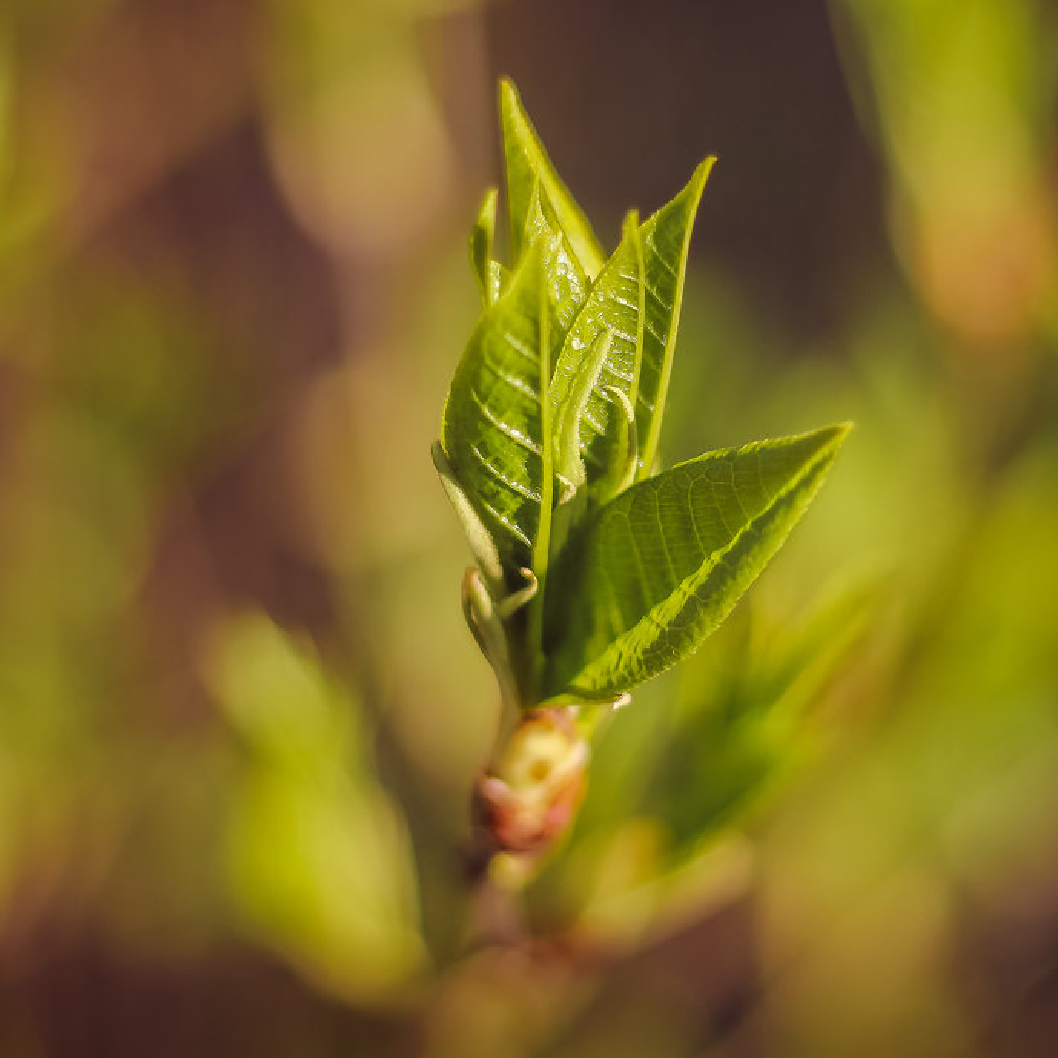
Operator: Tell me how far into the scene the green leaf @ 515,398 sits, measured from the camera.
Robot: around 7.3 centimeters
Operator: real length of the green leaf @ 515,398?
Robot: around 2.1 centimeters
